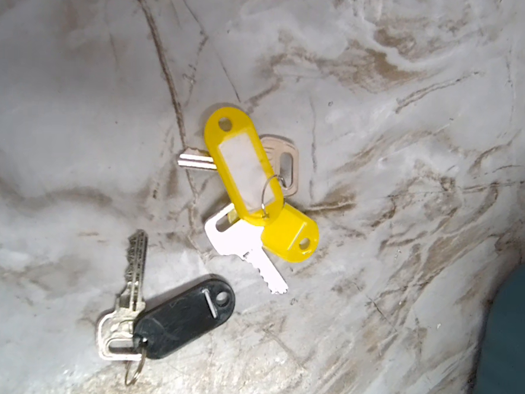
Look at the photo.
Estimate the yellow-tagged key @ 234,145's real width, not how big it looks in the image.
2.1 cm
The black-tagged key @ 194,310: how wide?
2.1 cm
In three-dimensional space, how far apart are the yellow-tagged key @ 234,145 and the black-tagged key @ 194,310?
7.0 cm
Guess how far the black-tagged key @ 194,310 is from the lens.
18.0 cm
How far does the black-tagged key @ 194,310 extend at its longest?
4.5 cm
